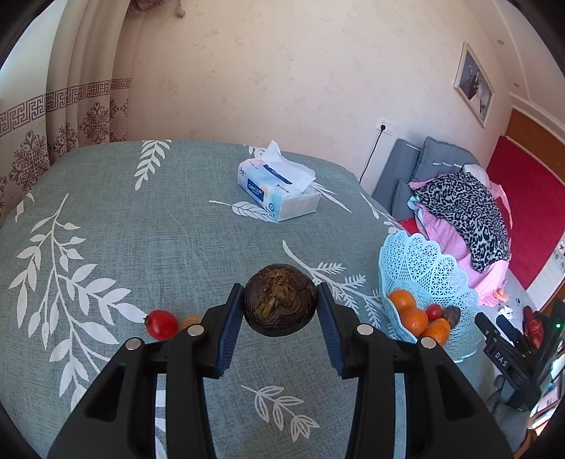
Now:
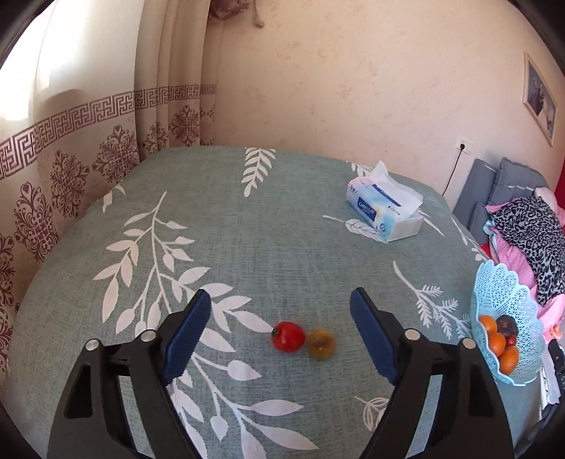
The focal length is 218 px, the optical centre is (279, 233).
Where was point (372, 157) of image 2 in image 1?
[285, 142]
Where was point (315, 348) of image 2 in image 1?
hidden
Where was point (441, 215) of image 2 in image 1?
[348, 191]
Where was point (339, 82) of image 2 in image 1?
[253, 68]
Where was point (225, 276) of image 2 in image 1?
[110, 271]
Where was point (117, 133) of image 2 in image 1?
[29, 139]
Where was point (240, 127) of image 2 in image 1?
[152, 120]
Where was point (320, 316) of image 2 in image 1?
[198, 302]
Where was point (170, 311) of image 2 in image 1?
[65, 309]
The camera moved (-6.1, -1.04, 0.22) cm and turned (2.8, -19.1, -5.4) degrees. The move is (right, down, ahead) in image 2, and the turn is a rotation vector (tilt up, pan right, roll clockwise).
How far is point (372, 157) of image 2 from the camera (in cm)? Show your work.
Match in image 1: (285, 142)
Lens distortion: too large to triangulate
Estimated depth ≈ 107.1 cm
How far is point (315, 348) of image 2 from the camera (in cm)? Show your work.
Match in image 1: hidden, so can't triangulate
Estimated depth ≈ 16.5 cm
